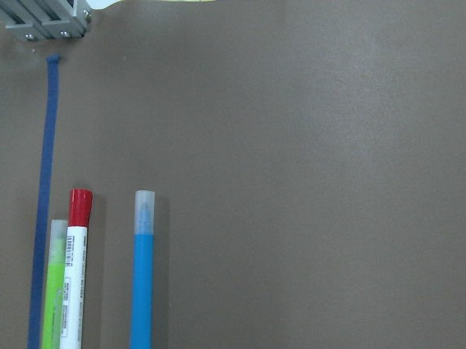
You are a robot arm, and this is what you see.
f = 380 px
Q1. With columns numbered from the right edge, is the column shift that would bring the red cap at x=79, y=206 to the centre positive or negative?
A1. negative

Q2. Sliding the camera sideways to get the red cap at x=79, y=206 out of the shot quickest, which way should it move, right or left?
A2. right

